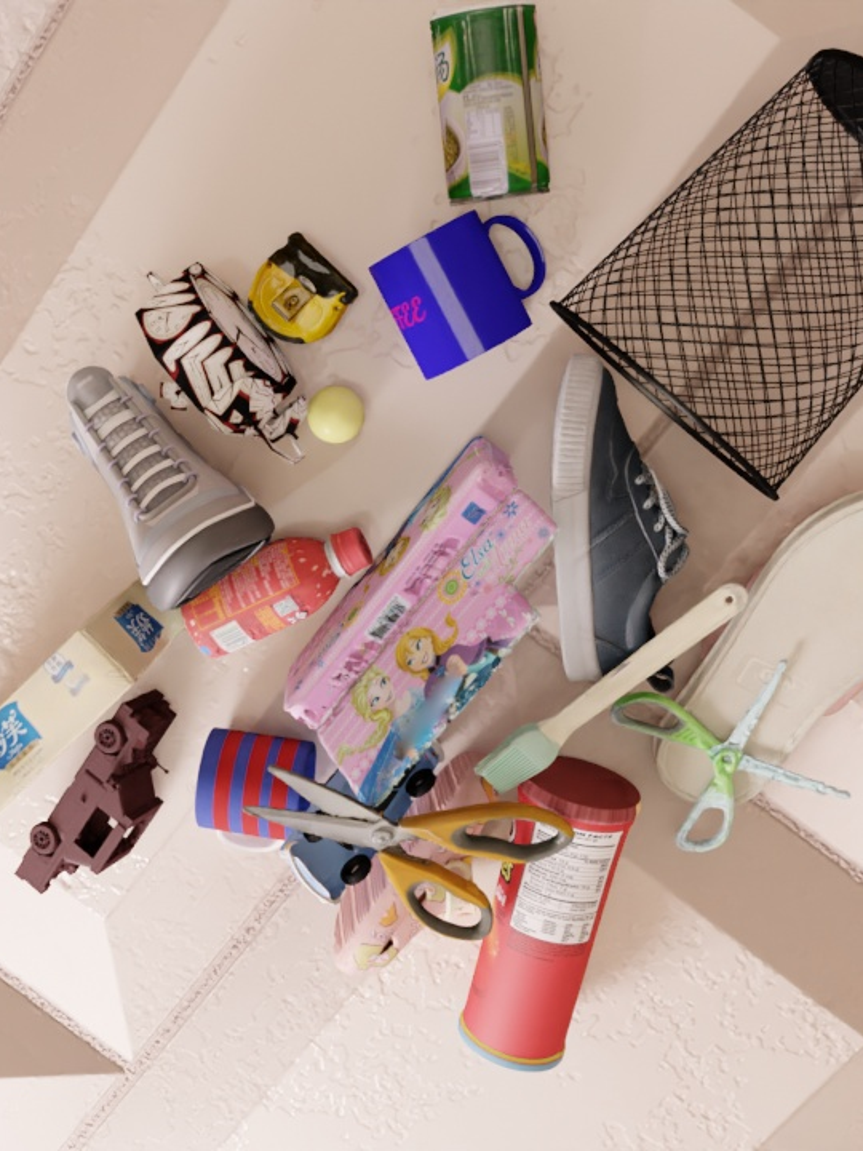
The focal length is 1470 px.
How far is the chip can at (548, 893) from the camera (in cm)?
105.7
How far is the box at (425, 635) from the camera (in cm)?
98.9
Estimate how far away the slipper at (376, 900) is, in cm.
106.8
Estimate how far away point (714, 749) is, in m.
0.994
